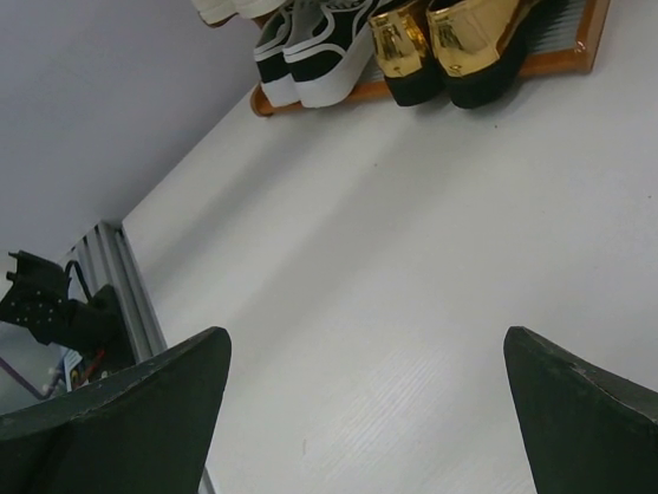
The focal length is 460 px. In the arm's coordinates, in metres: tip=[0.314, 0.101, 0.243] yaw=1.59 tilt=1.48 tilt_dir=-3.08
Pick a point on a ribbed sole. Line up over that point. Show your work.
Ribbed sole: pixel (470, 91)
Going straight down, the gripper lands at: (518, 472)
Error right in the image ≈ 0.024 m (measured parallel to the ground, though from here the point appears left of the landing spot)
Error up in the image ≈ 0.349 m
Image right, in the arm's axes = (cos(yaw), sin(yaw)) = (cos(1.59), sin(1.59)) = (-0.019, 1.000)
Image up, in the arm's axes = (-sin(yaw), cos(yaw)) = (-1.000, -0.019)
Move = error right × image right + error up × image up = 0.024 × (-0.019, 1.000) + 0.349 × (-1.000, -0.019) = (-0.349, 0.017) m
Goal = tip + move = (0.314, 0.101) + (-0.349, 0.017) = (-0.035, 0.118) m
Distance to move = √((-0.349)² + 0.017²) = 0.349 m
Lined up before moving (within 0.02 m)? 0.349 ≥ 0.02, so no
